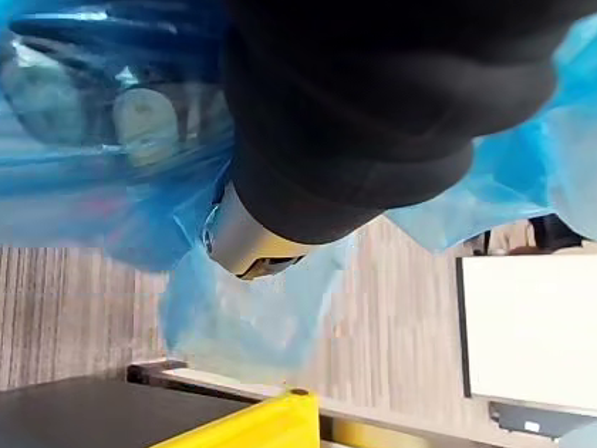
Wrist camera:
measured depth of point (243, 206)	9.8 cm
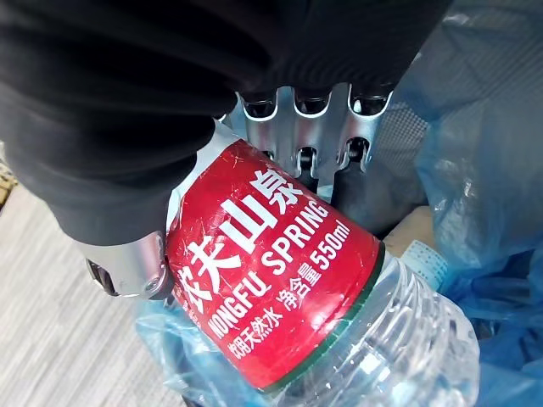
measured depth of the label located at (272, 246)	6.8 cm
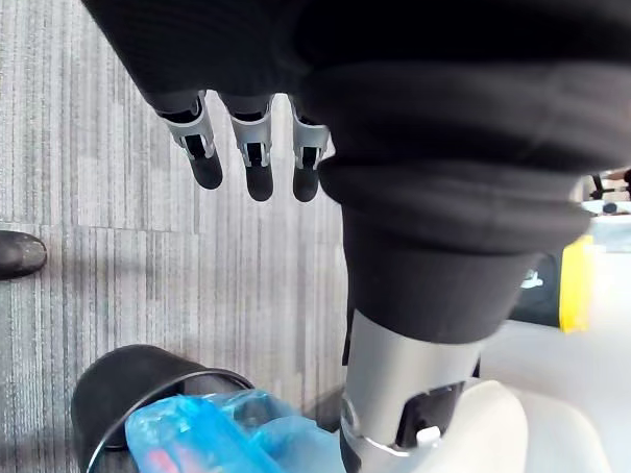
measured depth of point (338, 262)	86.1 cm
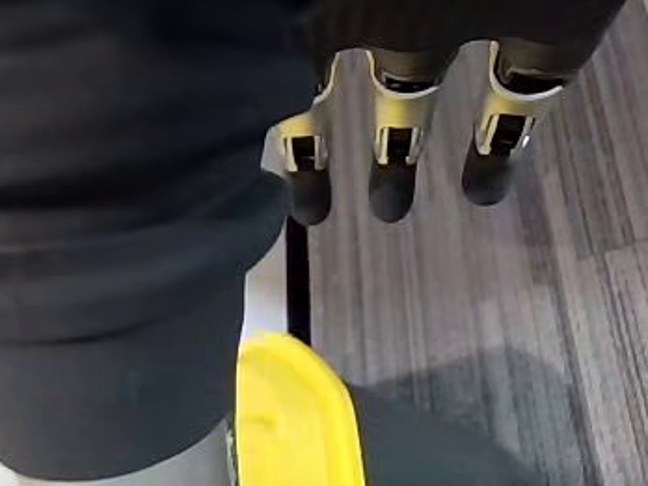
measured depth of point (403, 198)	18.5 cm
